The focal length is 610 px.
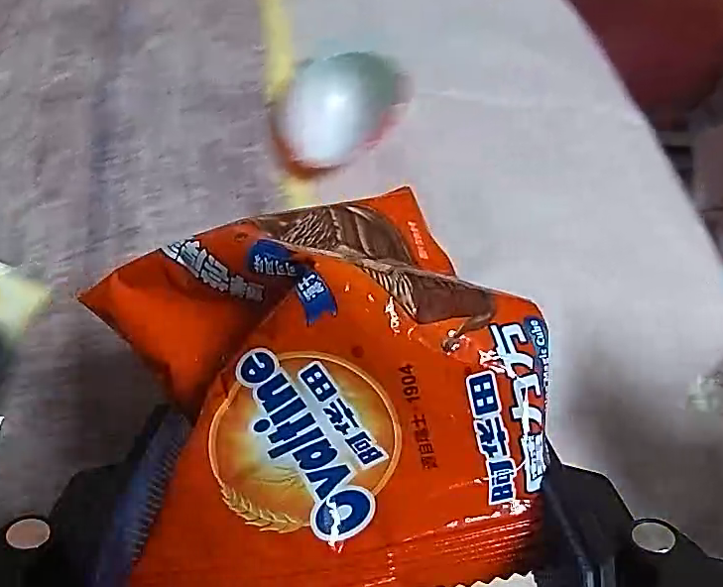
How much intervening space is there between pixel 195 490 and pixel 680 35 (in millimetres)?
805

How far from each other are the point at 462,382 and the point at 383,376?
1.3 cm

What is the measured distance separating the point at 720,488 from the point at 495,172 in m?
0.196

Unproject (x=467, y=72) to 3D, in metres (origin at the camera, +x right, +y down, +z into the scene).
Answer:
(0.063, -0.129, 0.339)

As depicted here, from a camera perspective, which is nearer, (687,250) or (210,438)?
(210,438)

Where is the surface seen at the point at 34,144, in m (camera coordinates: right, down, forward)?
(-0.142, -0.064, 0.233)

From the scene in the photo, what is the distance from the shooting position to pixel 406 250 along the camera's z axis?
0.127 metres

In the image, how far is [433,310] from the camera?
0.100m

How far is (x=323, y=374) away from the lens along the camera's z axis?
0.095 m

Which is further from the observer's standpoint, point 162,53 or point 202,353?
point 162,53

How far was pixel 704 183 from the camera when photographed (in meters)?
0.598

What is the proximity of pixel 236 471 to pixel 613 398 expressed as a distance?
211 mm

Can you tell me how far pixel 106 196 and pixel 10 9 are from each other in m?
0.151

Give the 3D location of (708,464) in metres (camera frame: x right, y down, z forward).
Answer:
(0.167, 0.083, 0.251)

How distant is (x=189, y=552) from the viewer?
0.277 ft

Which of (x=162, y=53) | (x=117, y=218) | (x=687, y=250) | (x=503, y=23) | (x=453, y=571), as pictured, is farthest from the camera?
(x=503, y=23)

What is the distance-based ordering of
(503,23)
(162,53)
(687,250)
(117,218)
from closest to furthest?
(117,218)
(162,53)
(687,250)
(503,23)

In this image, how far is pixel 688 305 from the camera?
0.982 feet

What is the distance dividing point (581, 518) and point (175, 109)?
0.812 feet

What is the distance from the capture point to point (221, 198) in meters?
0.249

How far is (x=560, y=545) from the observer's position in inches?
3.23

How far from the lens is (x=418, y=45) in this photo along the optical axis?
1.112 ft

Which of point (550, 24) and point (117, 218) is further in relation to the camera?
point (550, 24)
